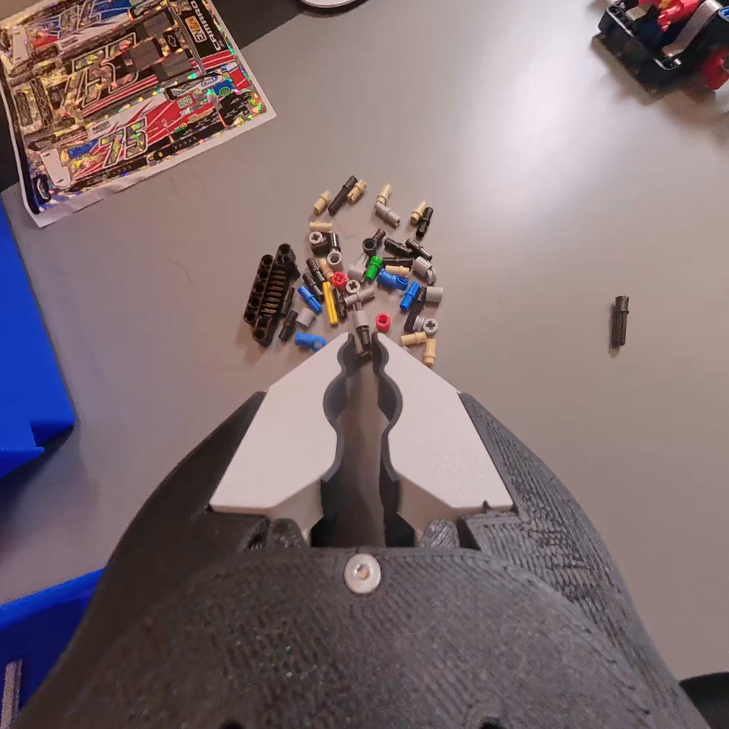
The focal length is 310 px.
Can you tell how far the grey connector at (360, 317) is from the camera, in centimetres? 15.2 centimetres
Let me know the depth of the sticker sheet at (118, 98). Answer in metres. 0.207 metres
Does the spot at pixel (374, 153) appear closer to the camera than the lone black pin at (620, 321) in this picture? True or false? false
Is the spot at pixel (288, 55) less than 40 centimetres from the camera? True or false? true
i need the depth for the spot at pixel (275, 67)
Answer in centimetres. 20.2 centimetres
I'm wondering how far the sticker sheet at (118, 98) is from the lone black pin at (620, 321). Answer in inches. 13.2 inches
